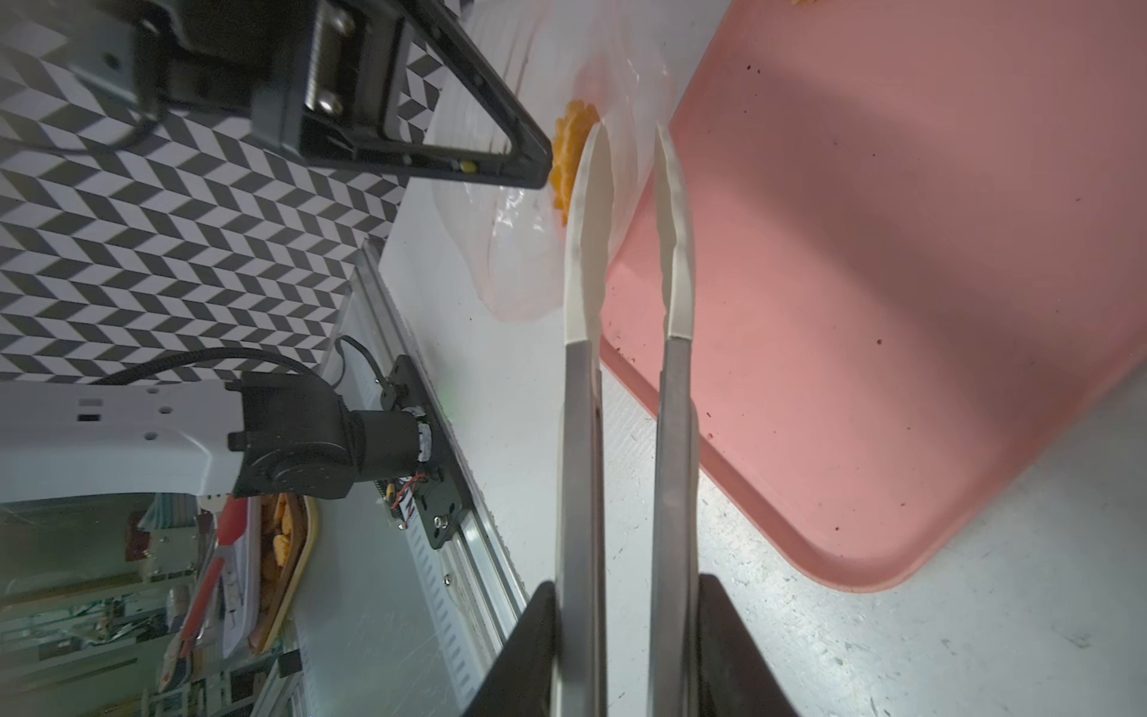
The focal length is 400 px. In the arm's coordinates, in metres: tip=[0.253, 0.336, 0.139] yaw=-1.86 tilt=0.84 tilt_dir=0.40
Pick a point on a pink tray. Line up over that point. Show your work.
Pink tray: pixel (914, 145)
Spot straight below the gripper: (754, 523)
Gap right in the image ≈ 0.073 m
Gap up in the image ≈ 0.152 m
Image right, in the arm's axes = (cos(yaw), sin(yaw)) = (cos(-1.86), sin(-1.86)) = (-0.285, -0.958)
Image up, in the arm's axes = (-sin(yaw), cos(yaw)) = (0.958, -0.285)
Move = gap right * image right + gap up * image up = 0.073 * (-0.285, -0.958) + 0.152 * (0.958, -0.285) = (0.125, -0.113) m
New position = tip + move = (0.253, 0.336) + (0.125, -0.113) = (0.378, 0.223) m
Length of the move = sqrt(0.125^2 + (-0.113)^2) = 0.169 m
Lined up to begin with (within 0.02 m)? 0.169 >= 0.02, so no
